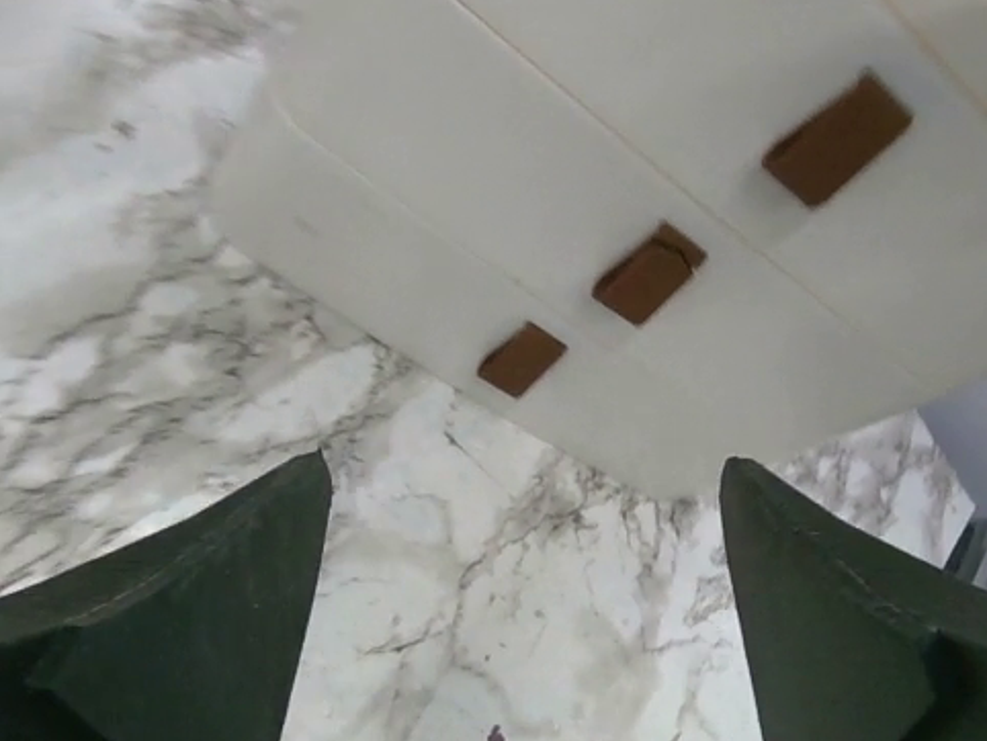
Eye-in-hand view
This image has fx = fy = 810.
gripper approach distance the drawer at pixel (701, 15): 13 cm
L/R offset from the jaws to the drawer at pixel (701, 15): 5 cm to the right
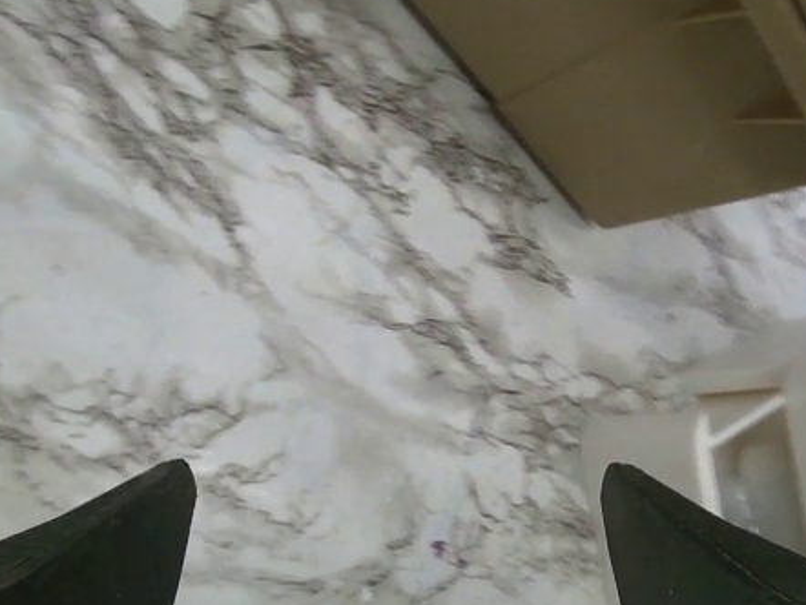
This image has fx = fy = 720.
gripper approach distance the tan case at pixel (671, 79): 23 cm
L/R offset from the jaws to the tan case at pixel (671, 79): 12 cm to the right
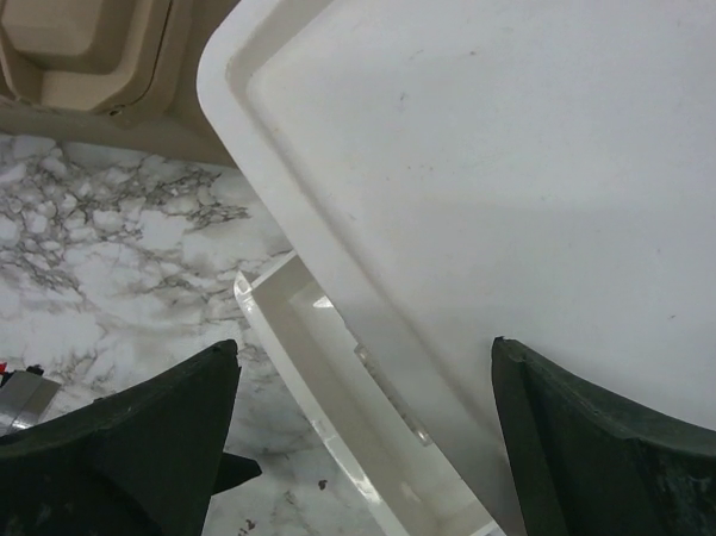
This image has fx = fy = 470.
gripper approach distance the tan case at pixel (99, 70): 19 cm
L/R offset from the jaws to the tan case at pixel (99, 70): 16 cm to the left
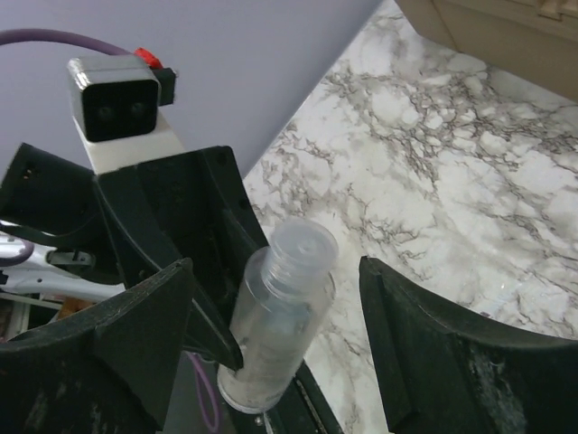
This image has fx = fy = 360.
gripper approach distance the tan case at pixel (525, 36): 26 cm
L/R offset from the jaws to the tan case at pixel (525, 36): 23 cm to the right
